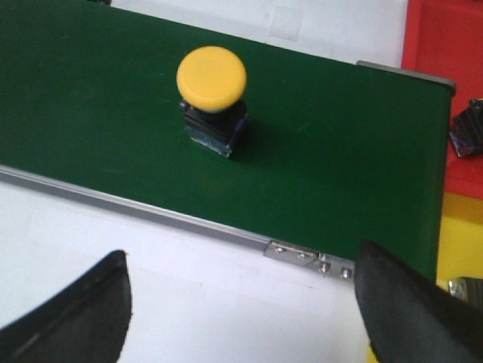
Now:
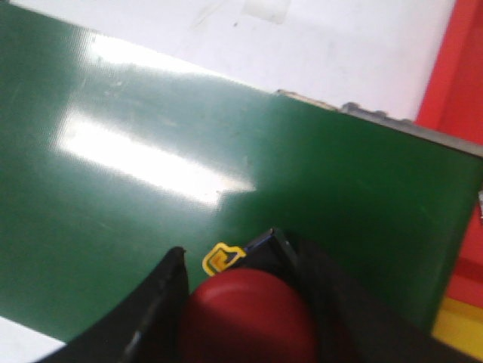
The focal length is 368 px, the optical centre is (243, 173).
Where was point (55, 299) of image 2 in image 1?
[176, 198]
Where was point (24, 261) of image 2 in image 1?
[152, 174]
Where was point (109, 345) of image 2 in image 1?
on the gripper
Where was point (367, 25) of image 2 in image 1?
[353, 40]
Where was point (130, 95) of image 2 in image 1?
hidden
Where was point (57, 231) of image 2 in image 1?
[175, 153]
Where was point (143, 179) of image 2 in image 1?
hidden
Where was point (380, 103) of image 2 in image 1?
hidden
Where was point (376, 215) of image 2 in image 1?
[388, 125]
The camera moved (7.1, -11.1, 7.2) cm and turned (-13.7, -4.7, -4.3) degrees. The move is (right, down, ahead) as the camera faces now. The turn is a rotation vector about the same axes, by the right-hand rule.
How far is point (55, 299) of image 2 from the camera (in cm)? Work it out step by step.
Match in image 1: (176, 198)
Lens distortion: small
Corrected for the turn = (176, 198) rotated by (13.7, 4.7, 4.3) degrees = (208, 106)
Disparity in y = 106 - 299 = -193 px
Pixels from centre = 106 - 173 = -67 px
Depth = (focal length * move down - pixels from centre * move ahead) / disparity = (368 * (-11.1) - (-67) * 7.2) / (-193) = (-4084.8 - (-482.4)) / (-193) = -3602.4 / (-193) = 18.7 cm
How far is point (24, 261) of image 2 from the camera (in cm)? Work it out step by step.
Match in image 1: (152, 174)
Lens distortion: small
Corrected for the turn = (152, 174) rotated by (13.7, 4.7, 4.3) degrees = (185, 79)
Disparity in y = 79 - 261 = -182 px
Pixels from centre = 79 - 173 = -94 px
Depth = (focal length * move down - pixels from centre * move ahead) / disparity = (368 * (-11.1) - (-94) * 7.2) / (-182) = (-4084.8 - (-676.8)) / (-182) = -3408 / (-182) = 18.7 cm
